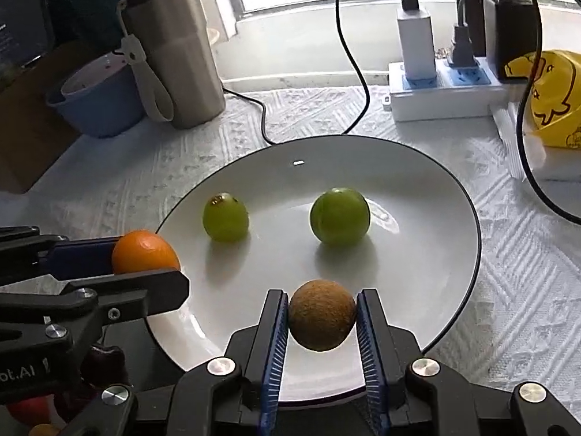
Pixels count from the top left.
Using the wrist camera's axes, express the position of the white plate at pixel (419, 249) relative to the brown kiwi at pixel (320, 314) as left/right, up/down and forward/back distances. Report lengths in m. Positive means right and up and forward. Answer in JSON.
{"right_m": 0.052, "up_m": 0.013, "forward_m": 0.067}

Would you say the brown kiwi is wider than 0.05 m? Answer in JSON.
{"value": false}

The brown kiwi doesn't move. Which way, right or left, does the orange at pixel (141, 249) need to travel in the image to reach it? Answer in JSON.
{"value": "right"}

